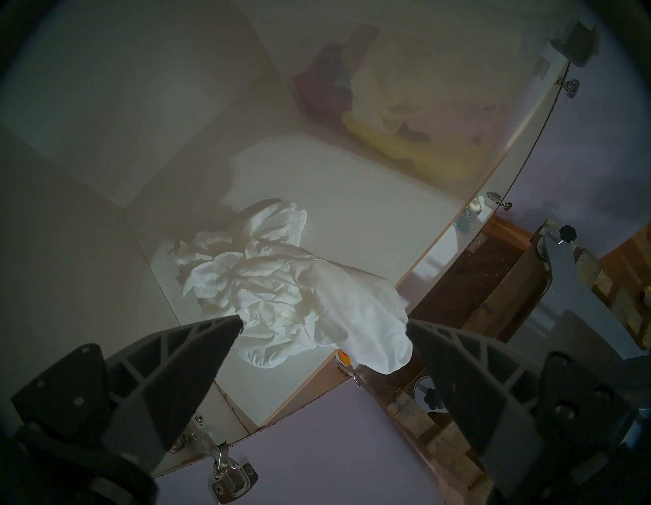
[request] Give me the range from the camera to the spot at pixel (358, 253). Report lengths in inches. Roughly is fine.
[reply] Seen from the camera, the spot at pixel (358, 253) lies at a depth of 12 in.
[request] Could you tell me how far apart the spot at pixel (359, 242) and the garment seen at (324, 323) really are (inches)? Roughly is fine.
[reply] Straight-line distance, the spot at pixel (359, 242) to the garment seen at (324, 323): 5 in.
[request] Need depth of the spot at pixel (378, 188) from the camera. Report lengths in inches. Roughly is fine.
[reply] The distance from the camera to the spot at pixel (378, 188) is 13 in.
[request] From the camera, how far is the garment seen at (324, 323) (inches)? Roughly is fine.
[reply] The camera sees the garment seen at (324, 323) at a depth of 9 in.
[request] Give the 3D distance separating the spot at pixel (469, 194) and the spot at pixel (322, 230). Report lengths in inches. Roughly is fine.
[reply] Going straight from the spot at pixel (469, 194) to the spot at pixel (322, 230) covers 8 in.
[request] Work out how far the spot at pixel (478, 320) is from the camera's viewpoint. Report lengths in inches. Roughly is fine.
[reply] Relative to the camera, the spot at pixel (478, 320) sits at a depth of 30 in.
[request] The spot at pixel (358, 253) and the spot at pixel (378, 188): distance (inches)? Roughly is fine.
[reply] The Euclidean distance from the spot at pixel (358, 253) to the spot at pixel (378, 188) measures 4 in.
